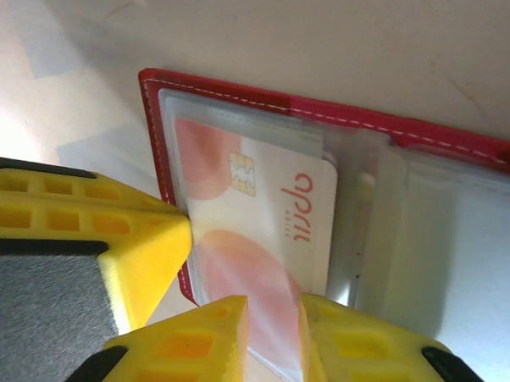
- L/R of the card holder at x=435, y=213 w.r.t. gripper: Right.
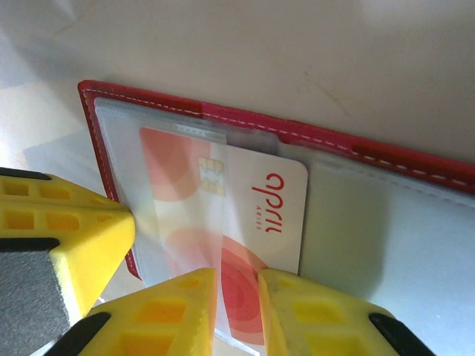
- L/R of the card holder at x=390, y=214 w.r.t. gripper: Right.
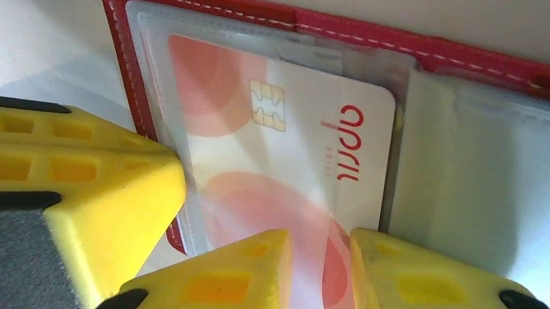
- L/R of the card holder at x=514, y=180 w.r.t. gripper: Right.
